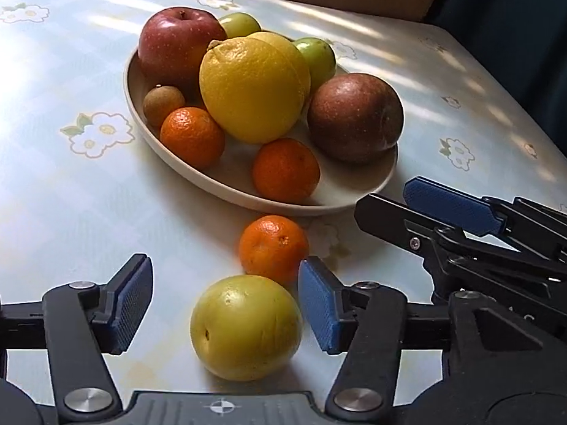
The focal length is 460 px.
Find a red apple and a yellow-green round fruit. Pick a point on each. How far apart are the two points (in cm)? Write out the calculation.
Red apple: pixel (175, 36), depth ≈ 27.6 cm
Yellow-green round fruit: pixel (247, 324), depth ≈ 16.9 cm
Difference across the image ≈ 14.4 cm
Depth difference = 27.6 - 16.9 = 10.7 cm
Total distance = √(difference across the image² + depth difference²) = √(14.4² + 10.7²) = 17.9 cm
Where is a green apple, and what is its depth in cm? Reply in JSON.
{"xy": [239, 22], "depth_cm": 33.6}
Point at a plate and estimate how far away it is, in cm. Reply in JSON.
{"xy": [342, 185], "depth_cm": 29.6}
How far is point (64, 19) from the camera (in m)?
0.366
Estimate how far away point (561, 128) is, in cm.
51.8
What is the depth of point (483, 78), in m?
0.545
